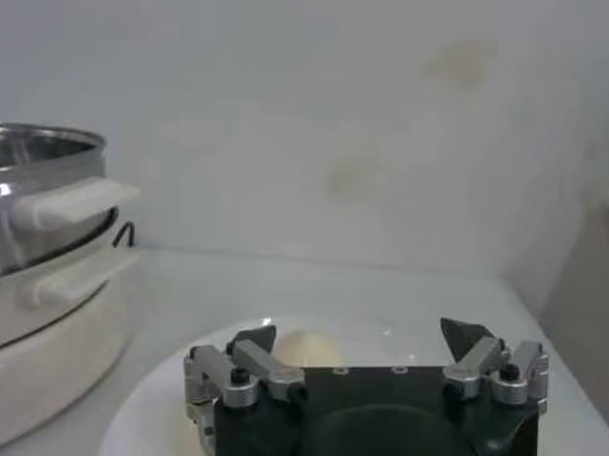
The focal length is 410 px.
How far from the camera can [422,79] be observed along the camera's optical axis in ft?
1.881

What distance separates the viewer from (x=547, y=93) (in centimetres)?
56.5

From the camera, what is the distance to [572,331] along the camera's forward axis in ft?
2.220

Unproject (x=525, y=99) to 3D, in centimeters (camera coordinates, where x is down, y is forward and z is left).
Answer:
(-18.8, 56.9, -32.2)

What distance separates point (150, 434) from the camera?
35.1 centimetres

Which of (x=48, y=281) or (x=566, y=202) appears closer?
(x=48, y=281)

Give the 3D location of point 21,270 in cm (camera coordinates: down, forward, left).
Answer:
(3.1, 31.4, 20.4)

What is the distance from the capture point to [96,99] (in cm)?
62.8

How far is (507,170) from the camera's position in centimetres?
60.2

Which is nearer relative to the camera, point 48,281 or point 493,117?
point 48,281

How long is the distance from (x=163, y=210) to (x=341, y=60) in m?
0.355

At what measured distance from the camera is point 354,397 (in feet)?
0.473

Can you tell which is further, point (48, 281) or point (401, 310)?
point (401, 310)

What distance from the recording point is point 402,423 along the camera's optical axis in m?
0.127

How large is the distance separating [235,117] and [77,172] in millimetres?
293

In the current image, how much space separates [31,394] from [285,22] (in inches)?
20.02

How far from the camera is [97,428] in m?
0.377

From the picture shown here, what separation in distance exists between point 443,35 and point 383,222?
0.922ft

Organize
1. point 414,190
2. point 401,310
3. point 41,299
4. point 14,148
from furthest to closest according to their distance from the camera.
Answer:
point 414,190
point 401,310
point 14,148
point 41,299

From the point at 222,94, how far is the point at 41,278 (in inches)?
14.50

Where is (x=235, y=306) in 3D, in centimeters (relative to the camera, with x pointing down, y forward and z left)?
(10.3, 54.3, 8.9)

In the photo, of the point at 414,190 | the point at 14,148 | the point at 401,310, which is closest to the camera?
the point at 14,148

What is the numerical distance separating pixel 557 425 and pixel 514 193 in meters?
0.354
